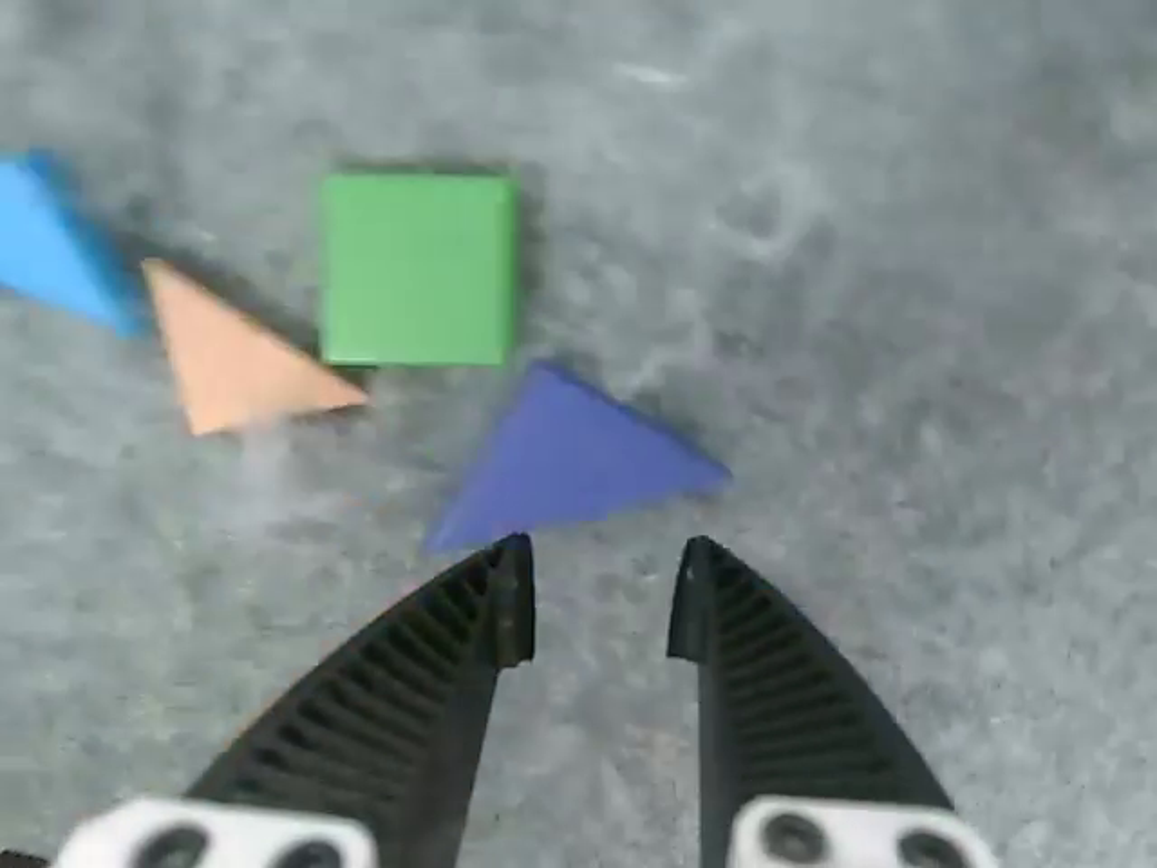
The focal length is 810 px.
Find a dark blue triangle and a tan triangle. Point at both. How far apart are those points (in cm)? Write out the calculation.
Dark blue triangle: pixel (568, 460), depth ≈ 16.7 cm
Tan triangle: pixel (234, 362), depth ≈ 15.8 cm
Difference in the image plane ≈ 6.7 cm
Depth difference = 16.7 - 15.8 = 0.9 cm
Straight-line distance = sqrt(difference in the image plane^2 + depth difference^2) = sqrt(6.7^2 + 0.9^2) = 6.8 cm
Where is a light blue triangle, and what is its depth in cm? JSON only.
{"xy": [55, 246], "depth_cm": 14.5}
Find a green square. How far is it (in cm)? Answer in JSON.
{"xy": [418, 268], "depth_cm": 15.3}
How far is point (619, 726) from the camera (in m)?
0.20
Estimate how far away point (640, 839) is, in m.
0.21
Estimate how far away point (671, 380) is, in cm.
17.3
